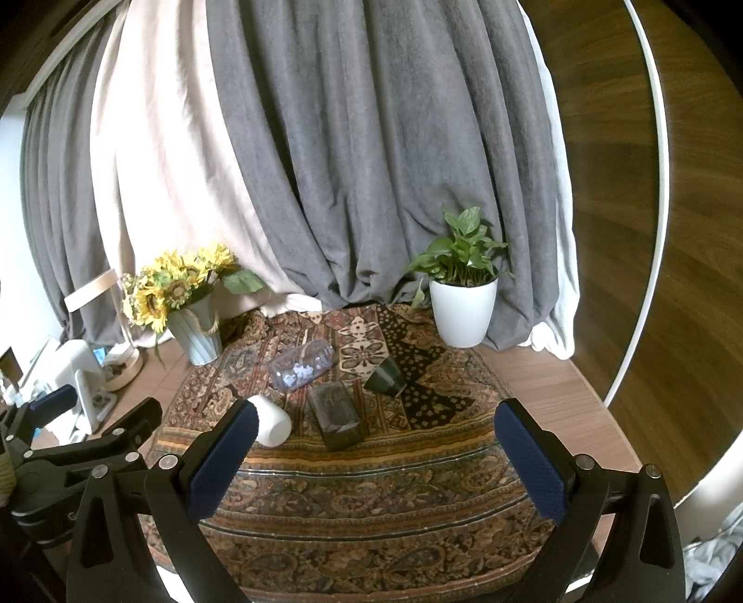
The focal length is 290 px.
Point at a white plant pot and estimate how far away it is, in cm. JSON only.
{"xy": [463, 311], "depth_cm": 52.6}
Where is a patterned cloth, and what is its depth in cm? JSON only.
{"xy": [424, 511], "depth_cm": 29.2}
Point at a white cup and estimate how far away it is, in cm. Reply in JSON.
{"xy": [274, 424], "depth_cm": 37.7}
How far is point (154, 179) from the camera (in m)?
0.49
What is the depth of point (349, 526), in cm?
28.1
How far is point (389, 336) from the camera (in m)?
0.66
